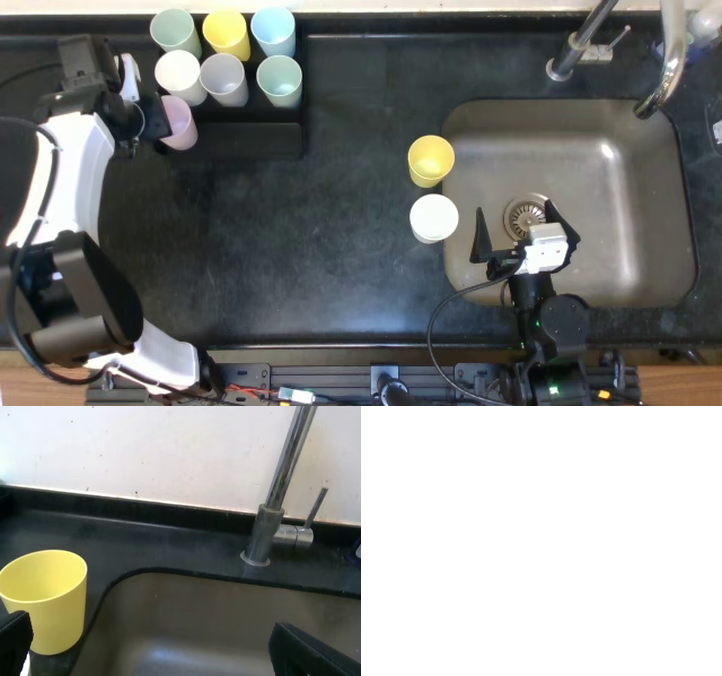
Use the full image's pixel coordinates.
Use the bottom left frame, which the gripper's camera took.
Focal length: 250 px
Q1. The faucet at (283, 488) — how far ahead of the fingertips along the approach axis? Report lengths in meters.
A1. The faucet at (283, 488): 0.282 meters.

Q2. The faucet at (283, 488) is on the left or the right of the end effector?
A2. That's right.

